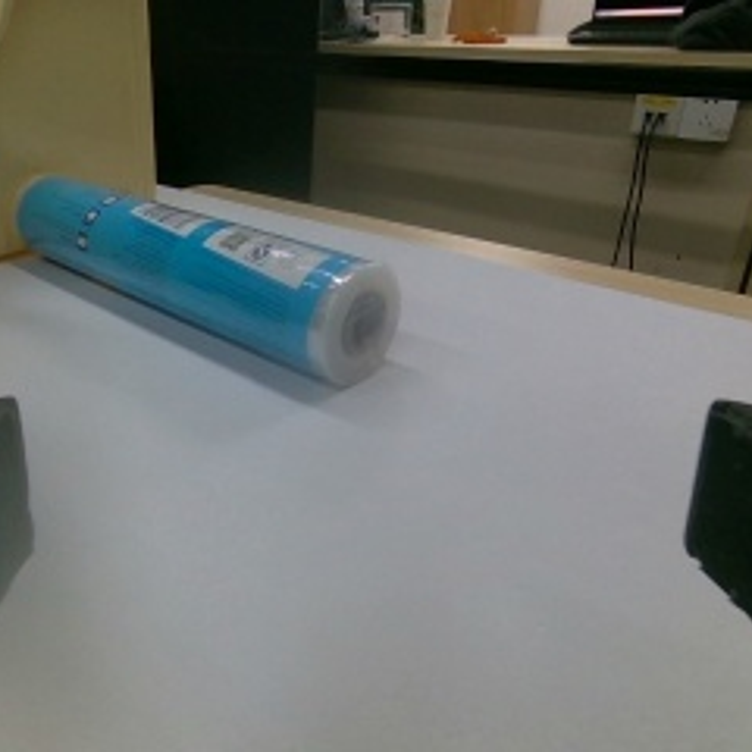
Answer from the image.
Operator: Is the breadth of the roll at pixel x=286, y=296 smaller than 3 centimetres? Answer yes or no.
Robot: no
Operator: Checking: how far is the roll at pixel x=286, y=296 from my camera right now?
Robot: 31.2 centimetres, roughly.
